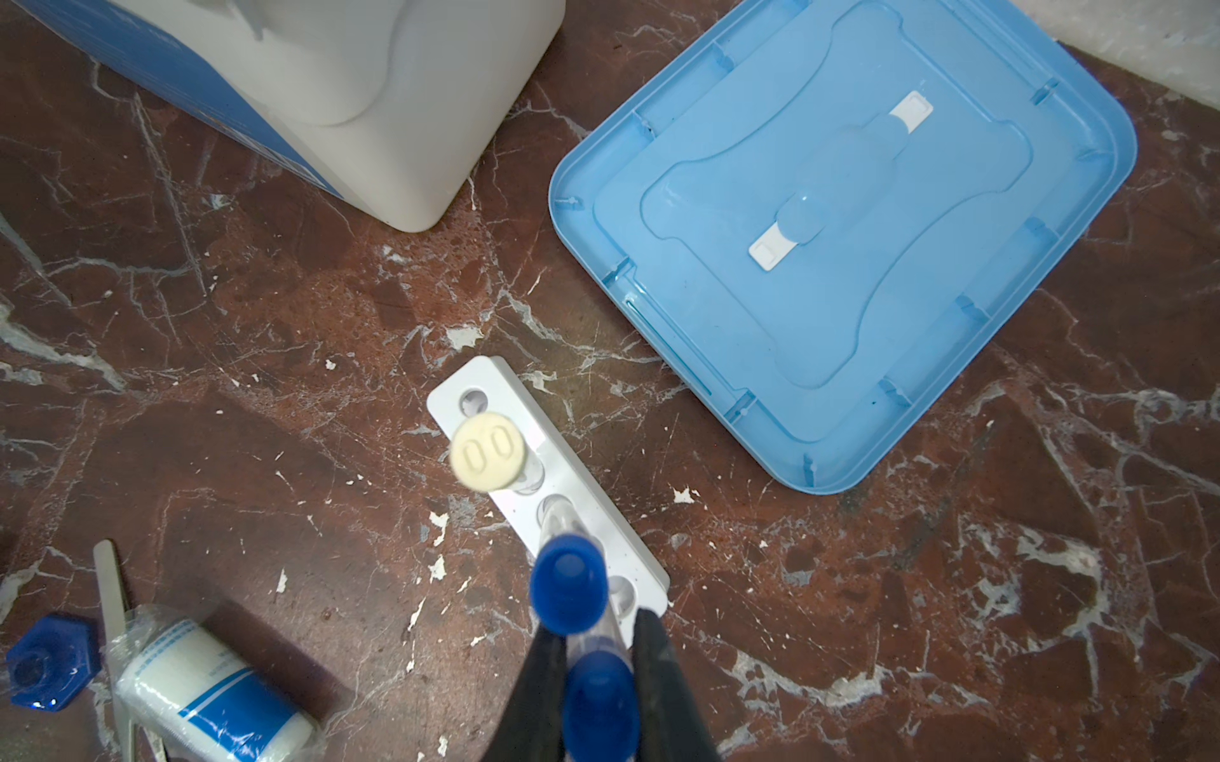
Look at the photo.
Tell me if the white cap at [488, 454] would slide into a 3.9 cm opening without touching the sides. Yes
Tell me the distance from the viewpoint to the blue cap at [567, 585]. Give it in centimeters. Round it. Approx. 8 cm
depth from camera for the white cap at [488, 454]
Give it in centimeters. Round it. Approx. 9 cm
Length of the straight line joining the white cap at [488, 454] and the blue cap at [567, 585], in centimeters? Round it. Approx. 3 cm
